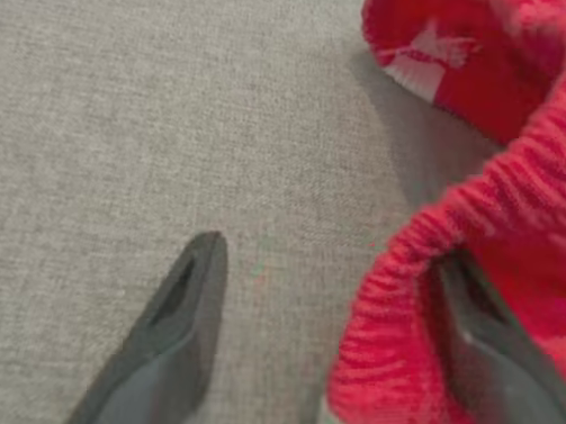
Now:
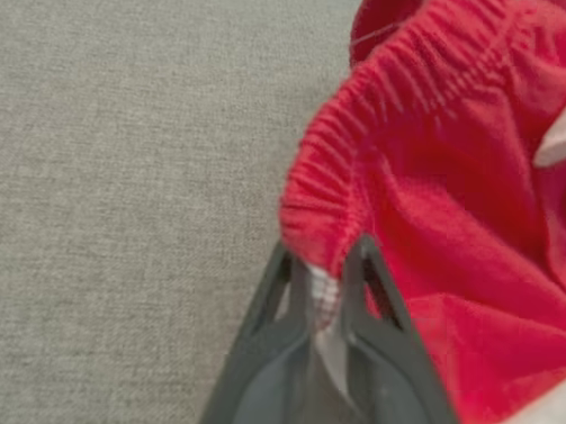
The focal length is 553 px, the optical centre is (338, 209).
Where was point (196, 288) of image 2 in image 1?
[69, 245]
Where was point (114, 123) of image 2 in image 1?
[15, 39]
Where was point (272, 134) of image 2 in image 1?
[206, 71]
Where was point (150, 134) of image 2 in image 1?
[55, 56]
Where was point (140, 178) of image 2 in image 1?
[30, 106]
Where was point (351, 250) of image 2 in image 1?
moved
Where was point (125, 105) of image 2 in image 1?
[34, 20]
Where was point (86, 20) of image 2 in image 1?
out of view
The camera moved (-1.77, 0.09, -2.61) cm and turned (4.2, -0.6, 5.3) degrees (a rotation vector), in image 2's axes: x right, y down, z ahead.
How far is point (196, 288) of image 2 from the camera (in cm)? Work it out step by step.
In image 1: (69, 245)
Lens distortion: small
With the camera's turn undone = (69, 245) rotated by (-4.2, 0.6, -5.3) degrees = (80, 310)
Shift in x = 80 - 196 = -116 px
Pixels from centre = 80 - 338 = -258 px
Depth = (focal length * move right - pixels from centre * move ahead) / shift = (553 * (-1.77) - (-258) * (-2.61)) / (-116) = (-978.81 - 673.38) / (-116) = -1652.19 / (-116) = 14.2 cm
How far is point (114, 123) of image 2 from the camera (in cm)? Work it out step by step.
In image 1: (15, 39)
Lens distortion: small
With the camera's turn undone = (15, 39) rotated by (-4.2, 0.6, -5.3) degrees = (16, 113)
Shift in x = 16 - 114 = -98 px
Pixels from centre = 16 - 338 = -322 px
Depth = (focal length * move right - pixels from centre * move ahead) / shift = (553 * (-1.77) - (-322) * (-2.61)) / (-98) = (-978.81 - 840.42) / (-98) = -1819.23 / (-98) = 18.6 cm
